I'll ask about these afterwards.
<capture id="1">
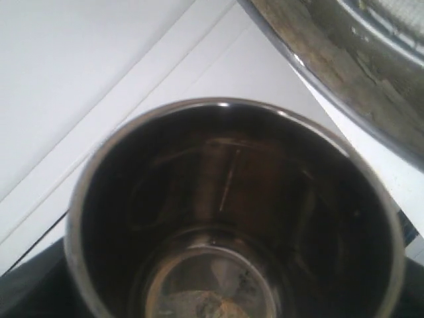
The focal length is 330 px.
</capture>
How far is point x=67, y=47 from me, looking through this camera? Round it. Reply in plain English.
Point x=67, y=47 has a depth from the camera of 26 in.

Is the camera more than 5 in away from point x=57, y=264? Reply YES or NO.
NO

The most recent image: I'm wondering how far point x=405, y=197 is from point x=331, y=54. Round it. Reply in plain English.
Between point x=331, y=54 and point x=405, y=197, the distance is 13 in.

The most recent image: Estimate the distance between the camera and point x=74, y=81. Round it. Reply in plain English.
The estimated depth of point x=74, y=81 from the camera is 26 in.

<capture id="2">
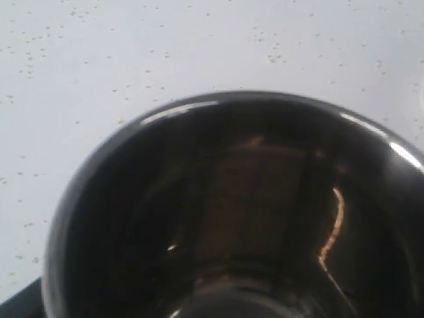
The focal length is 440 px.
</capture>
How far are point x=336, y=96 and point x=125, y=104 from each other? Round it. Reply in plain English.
Between point x=336, y=96 and point x=125, y=104, the distance is 5 in.

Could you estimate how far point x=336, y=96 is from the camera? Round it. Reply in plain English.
The z-distance from the camera to point x=336, y=96 is 10 in.

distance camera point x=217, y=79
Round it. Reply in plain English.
The image puts point x=217, y=79 at a depth of 11 in.

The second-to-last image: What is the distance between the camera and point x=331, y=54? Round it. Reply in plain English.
Measured from the camera, point x=331, y=54 is 6 in away.

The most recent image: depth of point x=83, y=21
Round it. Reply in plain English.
Point x=83, y=21 appears at a camera distance of 13 in.

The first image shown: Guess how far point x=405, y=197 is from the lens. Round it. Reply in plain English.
Point x=405, y=197 has a depth from the camera of 16 in.

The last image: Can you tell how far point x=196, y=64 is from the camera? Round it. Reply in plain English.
Point x=196, y=64 sits 12 in from the camera.

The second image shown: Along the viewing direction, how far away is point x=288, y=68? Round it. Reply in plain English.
The z-distance from the camera to point x=288, y=68 is 11 in.

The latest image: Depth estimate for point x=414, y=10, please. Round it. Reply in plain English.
The estimated depth of point x=414, y=10 from the camera is 11 in.

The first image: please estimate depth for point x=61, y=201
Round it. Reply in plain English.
Point x=61, y=201 has a depth from the camera of 29 in.

